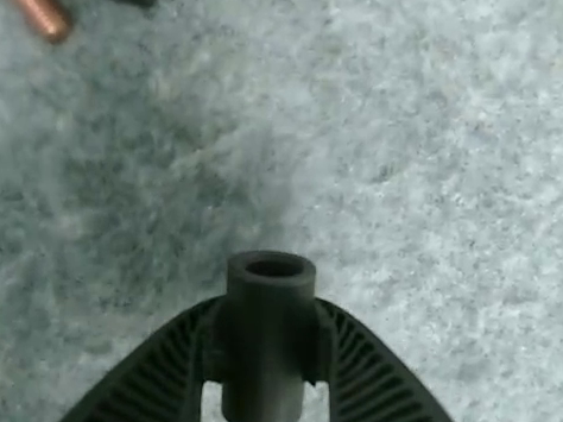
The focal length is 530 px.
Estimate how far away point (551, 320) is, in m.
0.170
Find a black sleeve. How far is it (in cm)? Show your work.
Position in the image: (272, 291)
Edges: (209, 345), (321, 337)
Span in the image = √((321 - 209)² + (345 - 337)²) = 112 px
True span ≈ 2.4 cm
Depth = focal length × true span / span in the image = 530 × 2.4 / 112 = 11.4 cm
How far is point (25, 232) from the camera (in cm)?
14.3
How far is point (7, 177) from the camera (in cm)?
14.5
